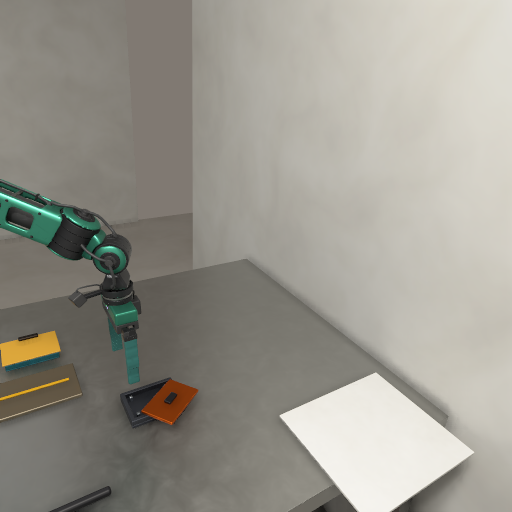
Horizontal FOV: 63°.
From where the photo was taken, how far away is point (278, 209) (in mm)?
1524

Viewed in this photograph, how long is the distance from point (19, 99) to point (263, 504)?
141.18 inches

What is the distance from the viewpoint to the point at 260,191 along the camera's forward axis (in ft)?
5.27

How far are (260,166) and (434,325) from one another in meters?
0.86

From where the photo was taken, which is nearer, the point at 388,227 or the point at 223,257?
the point at 388,227

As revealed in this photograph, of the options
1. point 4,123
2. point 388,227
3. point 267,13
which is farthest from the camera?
point 4,123

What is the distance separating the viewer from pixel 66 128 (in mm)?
3567

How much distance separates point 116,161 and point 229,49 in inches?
101.44

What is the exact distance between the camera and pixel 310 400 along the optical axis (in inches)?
41.77

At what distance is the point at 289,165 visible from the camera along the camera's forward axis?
1.42m

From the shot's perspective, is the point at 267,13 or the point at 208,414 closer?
the point at 208,414

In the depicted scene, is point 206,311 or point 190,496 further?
point 206,311

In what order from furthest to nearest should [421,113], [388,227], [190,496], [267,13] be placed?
[267,13] → [388,227] → [421,113] → [190,496]

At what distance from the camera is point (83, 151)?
371.0 cm

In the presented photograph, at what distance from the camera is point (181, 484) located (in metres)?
0.83

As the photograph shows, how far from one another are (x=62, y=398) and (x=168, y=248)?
2.75 metres

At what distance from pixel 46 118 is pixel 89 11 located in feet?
3.02

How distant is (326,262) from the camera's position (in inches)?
52.89

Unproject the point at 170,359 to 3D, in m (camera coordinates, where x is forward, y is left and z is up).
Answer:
(1.170, 0.241, -0.291)

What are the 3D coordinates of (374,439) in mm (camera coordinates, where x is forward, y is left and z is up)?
(952, -271, -420)

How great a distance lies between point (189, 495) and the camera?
0.81 metres

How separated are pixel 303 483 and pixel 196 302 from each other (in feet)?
2.42

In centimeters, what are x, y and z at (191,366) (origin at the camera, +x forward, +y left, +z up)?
(114.9, 17.8, -30.5)
